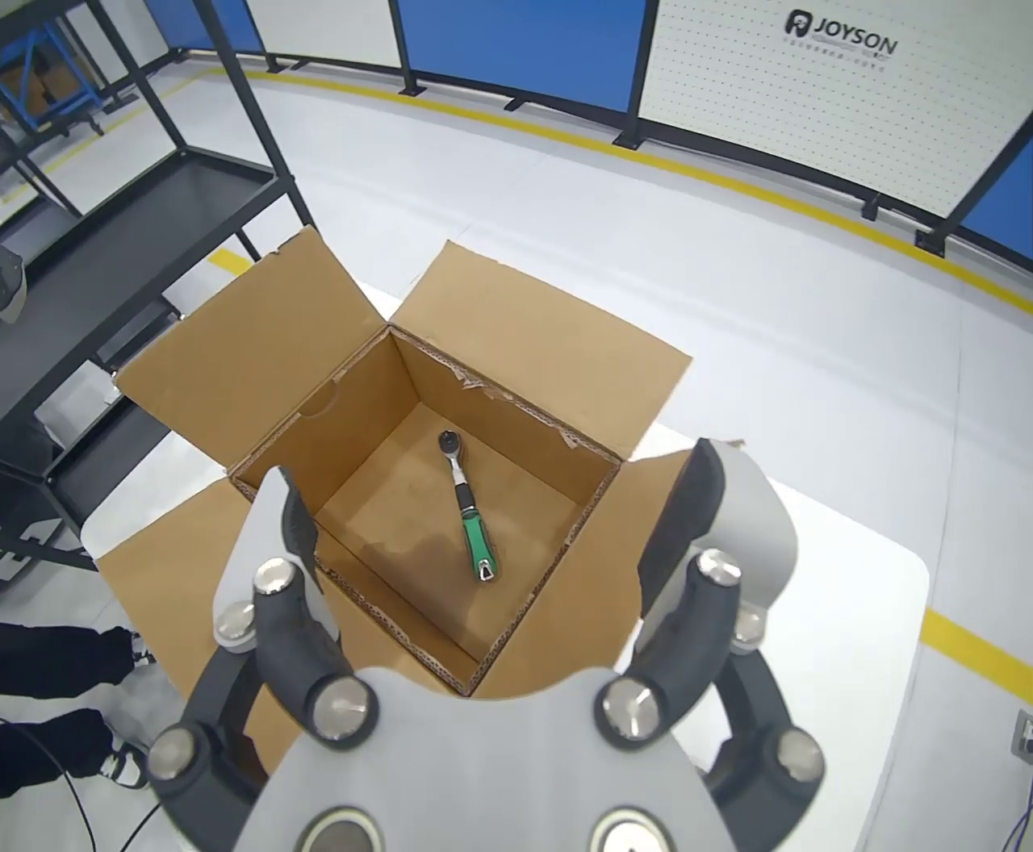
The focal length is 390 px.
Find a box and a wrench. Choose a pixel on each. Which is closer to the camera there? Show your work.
Box: at (517, 322), depth ≈ 40.8 cm
Wrench: at (466, 503), depth ≈ 47.9 cm
Depths: 40.8 < 47.9
Answer: box
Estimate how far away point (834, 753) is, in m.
0.357
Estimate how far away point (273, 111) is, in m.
2.450
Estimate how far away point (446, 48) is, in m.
2.182
